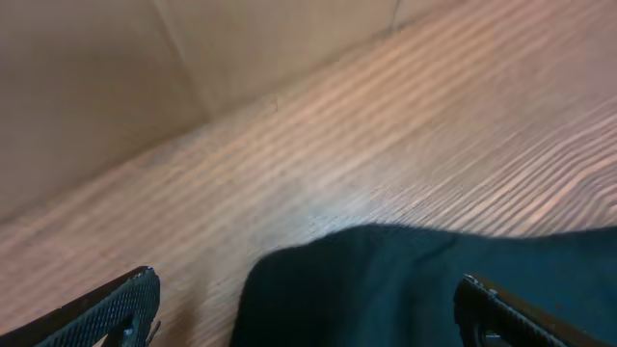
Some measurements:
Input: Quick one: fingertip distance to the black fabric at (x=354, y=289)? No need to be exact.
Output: 7 centimeters.
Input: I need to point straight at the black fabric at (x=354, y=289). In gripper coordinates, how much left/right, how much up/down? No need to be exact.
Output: 2 centimeters right, 5 centimeters down.
